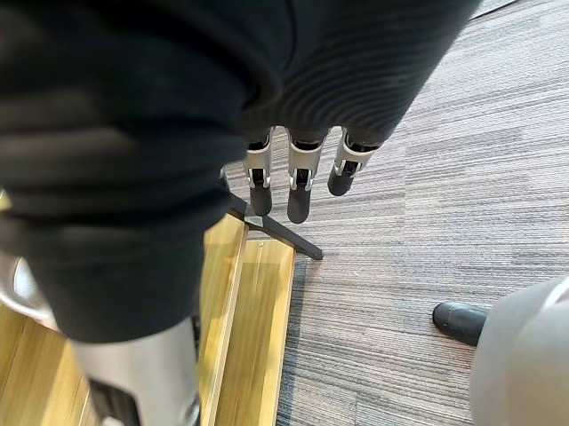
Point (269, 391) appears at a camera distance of 52.5 cm.
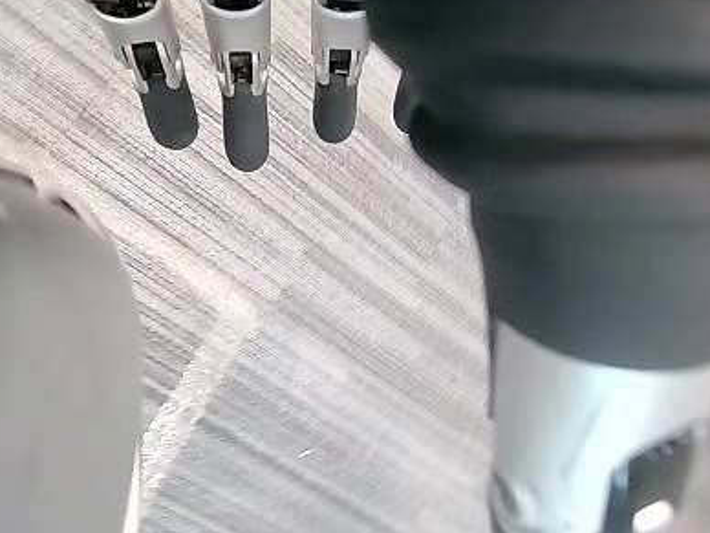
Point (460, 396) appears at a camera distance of 73.1 cm.
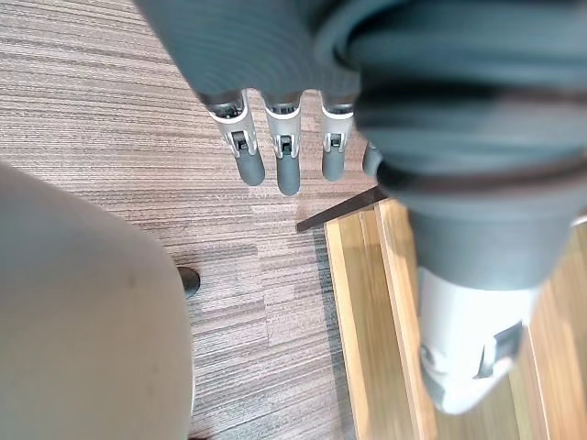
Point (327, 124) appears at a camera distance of 14.7 cm.
